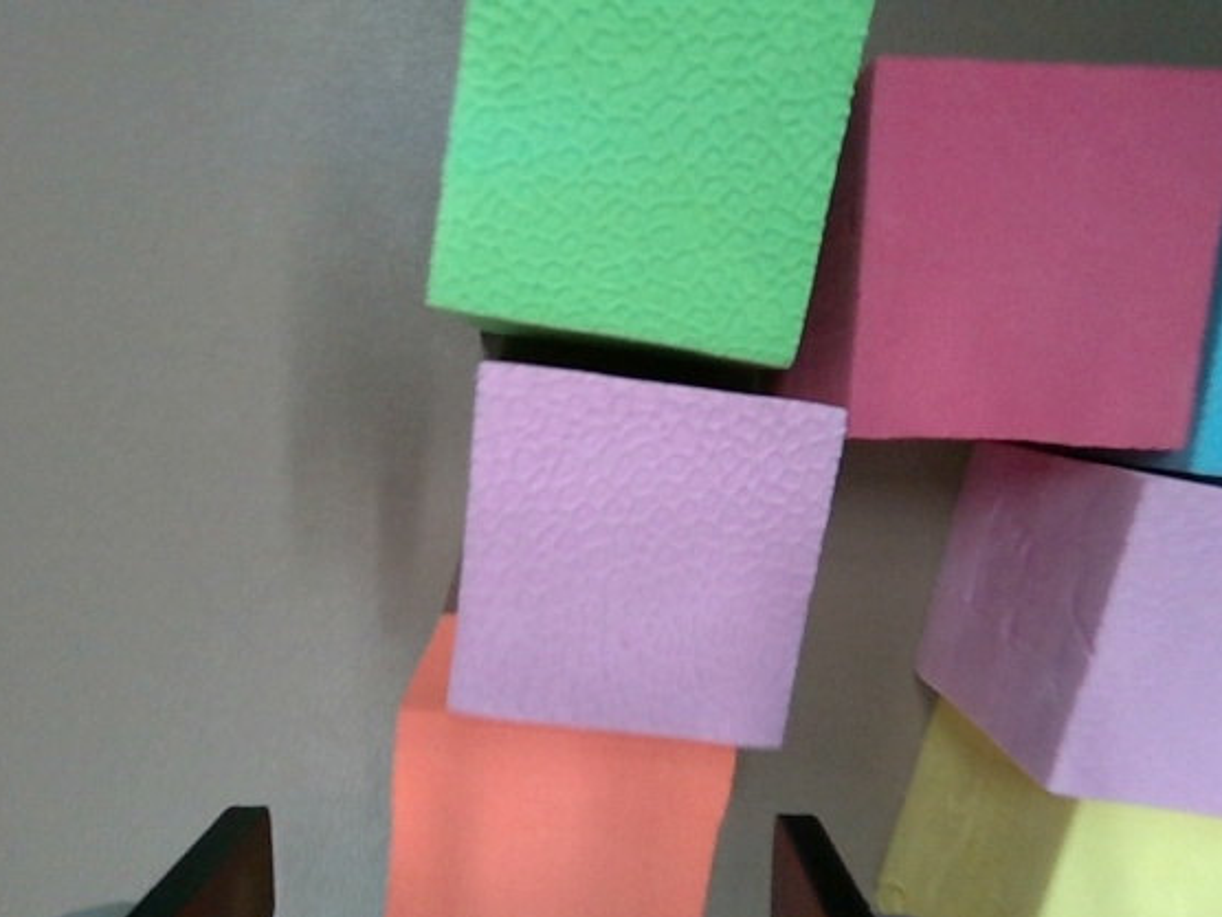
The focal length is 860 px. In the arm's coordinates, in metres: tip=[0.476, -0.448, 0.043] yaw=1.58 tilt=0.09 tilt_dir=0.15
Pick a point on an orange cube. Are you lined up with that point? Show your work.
Orange cube: at (552, 882)
Going straight down, the gripper lands at: (524, 859)
Offset right in the picture ≈ 0.006 m
Offset up in the picture ≈ 0.001 m
Picture right, in the arm's axes = (cos(yaw), sin(yaw)) = (cos(1.58), sin(1.58)) = (-0.009, 1.000)
Picture up, in the arm's axes = (-sin(yaw), cos(yaw)) = (-1.000, -0.009)
Move = offset right × picture right + offset up × picture up = 0.006 × (-0.009, 1.000) + 0.001 × (-1.000, -0.009) = (-0.001, 0.006) m
Target = tip + move = (0.476, -0.448) + (-0.001, 0.006) = (0.475, -0.442) m
Length of the move = √((-0.001)² + 0.006²) = 0.006 m
Lined up (within 0.02 m)? 0.006 < 0.02, so yes
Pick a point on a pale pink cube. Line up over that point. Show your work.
Pale pink cube: at (638, 550)
Going straight down, the gripper lands at: (524, 859)
Offset right in the picture ≈ 0.021 m
Offset up in the picture ≈ 0.063 m
Picture right, in the arm's axes = (cos(yaw), sin(yaw)) = (cos(1.58), sin(1.58)) = (-0.009, 1.000)
Picture up, in the arm's axes = (-sin(yaw), cos(yaw)) = (-1.000, -0.009)
Move = offset right × picture right + offset up × picture up = 0.021 × (-0.009, 1.000) + 0.063 × (-1.000, -0.009) = (-0.063, 0.020) m
Target = tip + move = (0.476, -0.448) + (-0.063, 0.020) = (0.413, -0.428) m
Length of the move = √((-0.063)² + 0.020²) = 0.066 m
Lined up to begin with (within 0.02 m)? 0.066 ≥ 0.02, so no
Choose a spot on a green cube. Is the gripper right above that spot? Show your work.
Green cube: at (638, 163)
Going straight down, the gripper lands at: (524, 859)
Offset right in the picture ≈ 0.021 m
Offset up in the picture ≈ 0.123 m
Picture right, in the arm's axes = (cos(yaw), sin(yaw)) = (cos(1.58), sin(1.58)) = (-0.009, 1.000)
Picture up, in the arm's axes = (-sin(yaw), cos(yaw)) = (-1.000, -0.009)
Move = offset right × picture right + offset up × picture up = 0.021 × (-0.009, 1.000) + 0.123 × (-1.000, -0.009) = (-0.123, 0.020) m
Target = tip + move = (0.476, -0.448) + (-0.123, 0.020) = (0.353, -0.428) m
Length of the move = √((-0.123)² + 0.020²) = 0.125 m
Lined up (within 0.02 m)? 0.125 ≥ 0.02, so no
